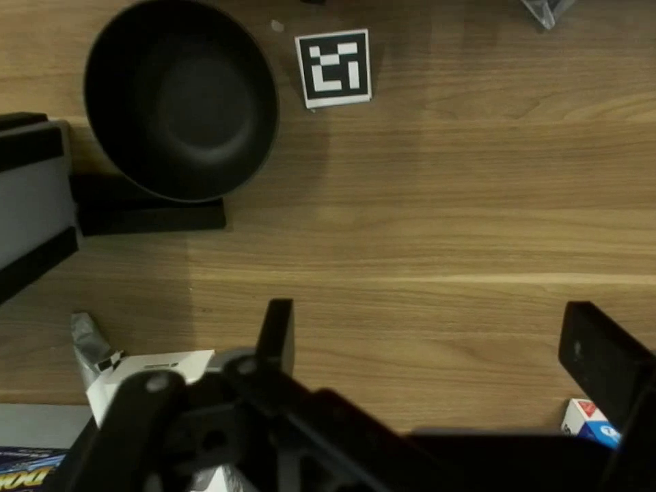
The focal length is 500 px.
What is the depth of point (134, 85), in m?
0.49
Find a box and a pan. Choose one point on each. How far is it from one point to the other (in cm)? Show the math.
Box: at (586, 424), depth ≈ 58.6 cm
Pan: at (179, 83), depth ≈ 50.1 cm
Offset in the image plane ≈ 58.3 cm
Depth offset = 58.6 − 50.1 = 8.5 cm
Distance = √(offset in the image plane² + depth offset²) = √(58.3² + 8.5²) = 58.9 cm
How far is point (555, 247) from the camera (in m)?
0.55
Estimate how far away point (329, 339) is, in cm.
59.5
